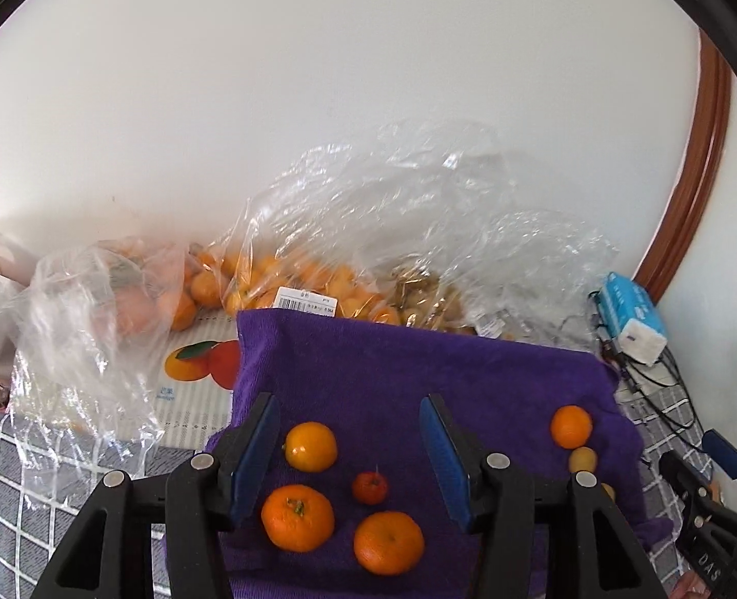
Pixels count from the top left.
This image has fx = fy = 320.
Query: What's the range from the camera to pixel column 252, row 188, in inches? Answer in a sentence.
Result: The z-distance from the camera to pixel column 252, row 188 is 11.9 inches.
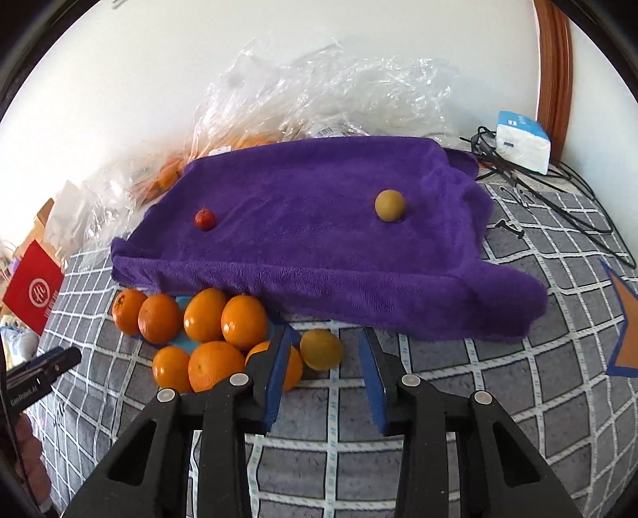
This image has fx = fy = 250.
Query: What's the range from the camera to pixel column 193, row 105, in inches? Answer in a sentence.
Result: The z-distance from the camera to pixel column 193, row 105 is 13.6 inches.
